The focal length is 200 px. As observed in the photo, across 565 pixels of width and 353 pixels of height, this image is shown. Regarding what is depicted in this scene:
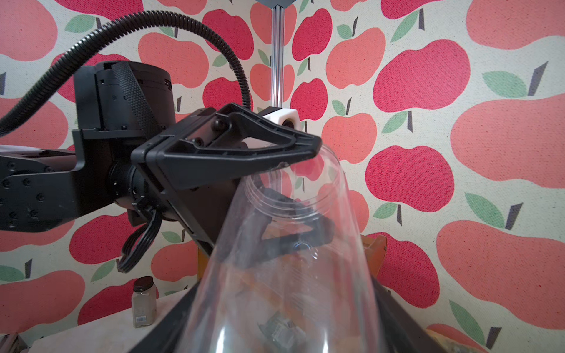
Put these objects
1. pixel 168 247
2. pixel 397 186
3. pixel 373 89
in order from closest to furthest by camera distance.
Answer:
pixel 397 186 < pixel 373 89 < pixel 168 247

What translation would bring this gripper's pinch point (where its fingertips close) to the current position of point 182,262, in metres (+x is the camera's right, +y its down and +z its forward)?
(-0.355, 0.249, 0.594)

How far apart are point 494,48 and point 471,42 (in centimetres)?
3.8

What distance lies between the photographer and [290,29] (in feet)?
2.585

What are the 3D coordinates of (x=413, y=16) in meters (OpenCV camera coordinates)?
(0.294, -0.326, 0.448)

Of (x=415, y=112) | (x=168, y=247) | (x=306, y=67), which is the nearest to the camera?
(x=415, y=112)

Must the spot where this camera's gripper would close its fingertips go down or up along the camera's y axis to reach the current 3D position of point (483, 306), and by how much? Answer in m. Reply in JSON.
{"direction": "down", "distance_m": 0.182}

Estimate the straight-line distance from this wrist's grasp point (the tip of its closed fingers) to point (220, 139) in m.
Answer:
0.082

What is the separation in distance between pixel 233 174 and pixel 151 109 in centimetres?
10.2

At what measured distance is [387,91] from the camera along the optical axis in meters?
0.494

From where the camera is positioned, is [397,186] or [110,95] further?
[397,186]

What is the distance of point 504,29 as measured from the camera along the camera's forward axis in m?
0.337

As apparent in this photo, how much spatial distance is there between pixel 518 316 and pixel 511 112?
316mm

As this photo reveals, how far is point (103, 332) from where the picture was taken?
0.497 meters

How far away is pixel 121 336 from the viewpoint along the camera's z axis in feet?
1.597

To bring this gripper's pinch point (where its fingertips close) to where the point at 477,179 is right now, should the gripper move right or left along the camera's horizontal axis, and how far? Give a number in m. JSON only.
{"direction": "right", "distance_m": 0.357}

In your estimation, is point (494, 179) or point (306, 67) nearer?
point (494, 179)

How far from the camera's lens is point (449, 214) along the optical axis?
1.301ft

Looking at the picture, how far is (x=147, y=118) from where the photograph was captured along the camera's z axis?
147 millimetres

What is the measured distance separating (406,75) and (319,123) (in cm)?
27.5

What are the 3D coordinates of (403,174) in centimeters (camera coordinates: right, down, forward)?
(28.2, 0.8, 46.5)

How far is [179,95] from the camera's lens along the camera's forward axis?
63.4cm

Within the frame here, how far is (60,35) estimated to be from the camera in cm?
47.5

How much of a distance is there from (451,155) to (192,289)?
19.34 inches

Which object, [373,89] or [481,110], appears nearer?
[481,110]

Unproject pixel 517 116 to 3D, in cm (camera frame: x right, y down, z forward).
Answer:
(38.6, -8.2, 32.6)

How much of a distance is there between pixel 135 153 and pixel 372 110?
54.3 centimetres
